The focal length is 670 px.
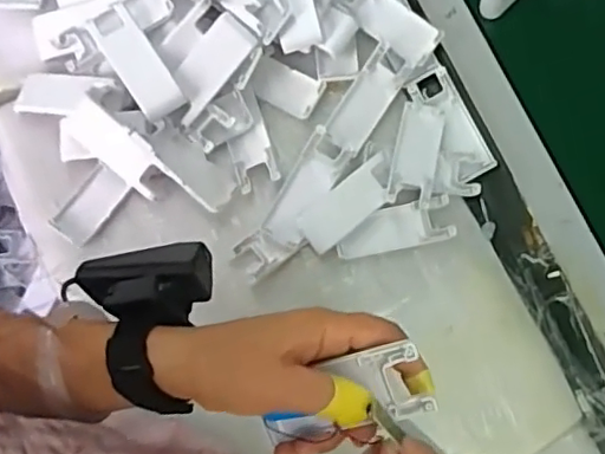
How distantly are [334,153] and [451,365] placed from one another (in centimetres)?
21.3

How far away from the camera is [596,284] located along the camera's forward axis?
0.583 meters

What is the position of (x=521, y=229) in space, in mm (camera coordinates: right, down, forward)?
(197, 3, 594)

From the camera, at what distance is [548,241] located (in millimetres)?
601

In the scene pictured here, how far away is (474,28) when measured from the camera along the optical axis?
2.191ft

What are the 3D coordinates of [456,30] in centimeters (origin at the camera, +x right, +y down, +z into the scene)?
(14.9, -18.5, 66.0)

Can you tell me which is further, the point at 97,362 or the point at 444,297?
the point at 444,297

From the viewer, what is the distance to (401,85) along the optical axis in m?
0.630

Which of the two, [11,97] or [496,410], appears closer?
[496,410]

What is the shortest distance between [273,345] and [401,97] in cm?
36.7

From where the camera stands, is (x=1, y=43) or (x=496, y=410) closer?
(x=496, y=410)

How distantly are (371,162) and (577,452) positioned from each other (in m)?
0.305

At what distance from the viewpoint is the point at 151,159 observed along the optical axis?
594 mm

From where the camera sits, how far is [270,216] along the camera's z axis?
23.48 inches

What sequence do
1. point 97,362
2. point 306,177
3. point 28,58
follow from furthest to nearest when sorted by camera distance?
point 28,58, point 306,177, point 97,362

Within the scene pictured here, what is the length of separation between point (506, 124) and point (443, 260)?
0.145 m

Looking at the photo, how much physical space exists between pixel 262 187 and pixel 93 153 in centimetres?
15.1

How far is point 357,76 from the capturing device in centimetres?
63.2

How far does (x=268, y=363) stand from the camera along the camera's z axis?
0.323m

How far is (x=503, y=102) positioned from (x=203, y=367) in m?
0.434

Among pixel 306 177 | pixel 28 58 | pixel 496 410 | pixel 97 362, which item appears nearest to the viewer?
pixel 97 362

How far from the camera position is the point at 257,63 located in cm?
62.3

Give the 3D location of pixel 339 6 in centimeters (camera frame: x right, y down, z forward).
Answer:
(3.5, -19.6, 63.4)
